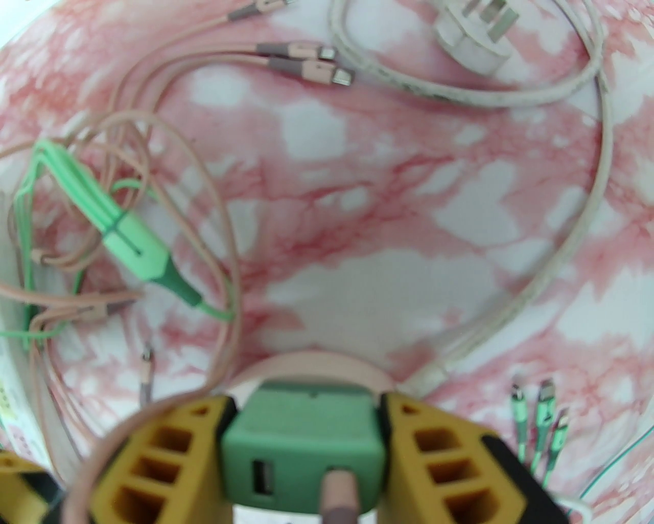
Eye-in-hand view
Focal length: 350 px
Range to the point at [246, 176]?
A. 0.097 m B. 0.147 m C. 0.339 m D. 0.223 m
B. 0.147 m

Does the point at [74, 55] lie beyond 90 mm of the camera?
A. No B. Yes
B. Yes

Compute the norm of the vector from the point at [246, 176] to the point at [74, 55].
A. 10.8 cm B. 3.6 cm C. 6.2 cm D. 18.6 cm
D. 18.6 cm

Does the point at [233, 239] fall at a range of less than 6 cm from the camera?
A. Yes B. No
B. No

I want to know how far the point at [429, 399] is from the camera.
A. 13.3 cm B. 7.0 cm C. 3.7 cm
A. 13.3 cm

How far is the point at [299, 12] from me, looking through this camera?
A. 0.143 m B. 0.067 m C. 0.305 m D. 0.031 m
A. 0.143 m

